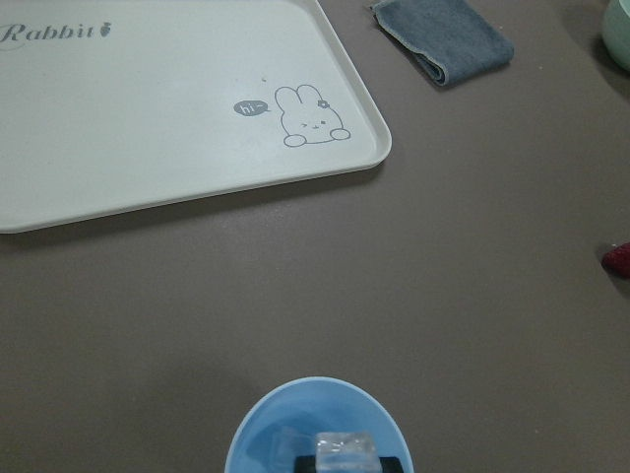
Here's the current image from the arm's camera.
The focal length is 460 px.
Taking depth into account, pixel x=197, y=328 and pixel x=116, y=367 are 1.9 inches apart.
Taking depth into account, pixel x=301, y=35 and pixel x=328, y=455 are 14.9 inches apart.
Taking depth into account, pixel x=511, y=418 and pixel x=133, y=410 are 9.2 inches apart.
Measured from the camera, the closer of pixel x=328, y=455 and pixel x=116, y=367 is pixel x=328, y=455.
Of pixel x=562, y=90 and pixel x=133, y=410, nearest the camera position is pixel x=133, y=410.
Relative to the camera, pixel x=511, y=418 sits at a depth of 11.8 inches.
